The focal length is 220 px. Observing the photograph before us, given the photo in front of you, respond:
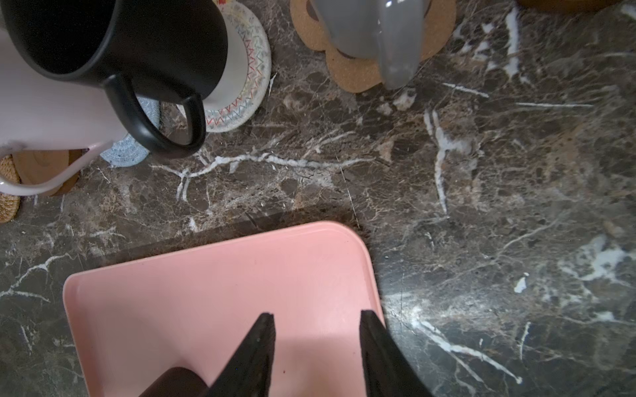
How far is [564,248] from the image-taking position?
147 mm

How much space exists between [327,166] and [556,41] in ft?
0.53

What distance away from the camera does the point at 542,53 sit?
141mm

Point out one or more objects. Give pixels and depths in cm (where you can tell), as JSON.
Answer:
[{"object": "grey cup", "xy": [372, 30]}, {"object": "blue-grey coaster", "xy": [127, 151], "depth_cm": 23.7}, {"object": "paw coaster", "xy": [351, 72], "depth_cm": 16.7}, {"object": "cream coaster", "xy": [251, 75], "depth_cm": 18.8}]

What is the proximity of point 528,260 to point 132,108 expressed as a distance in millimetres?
257

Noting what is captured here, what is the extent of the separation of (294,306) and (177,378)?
0.16 metres

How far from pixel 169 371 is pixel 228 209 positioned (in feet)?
0.62

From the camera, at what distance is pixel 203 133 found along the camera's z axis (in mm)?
153

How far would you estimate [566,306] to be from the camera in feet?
0.49

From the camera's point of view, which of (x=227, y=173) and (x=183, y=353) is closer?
(x=227, y=173)

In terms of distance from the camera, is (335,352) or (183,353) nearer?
(335,352)

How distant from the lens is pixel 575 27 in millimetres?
136

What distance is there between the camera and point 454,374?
0.569ft

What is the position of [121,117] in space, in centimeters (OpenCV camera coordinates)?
(-10.1, -3.8, 11.4)

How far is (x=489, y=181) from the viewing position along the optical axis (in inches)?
6.12

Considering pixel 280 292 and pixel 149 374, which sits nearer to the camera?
pixel 280 292

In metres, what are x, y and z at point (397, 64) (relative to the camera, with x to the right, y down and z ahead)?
(0.030, -0.048, 0.085)

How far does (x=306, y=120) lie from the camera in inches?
7.34
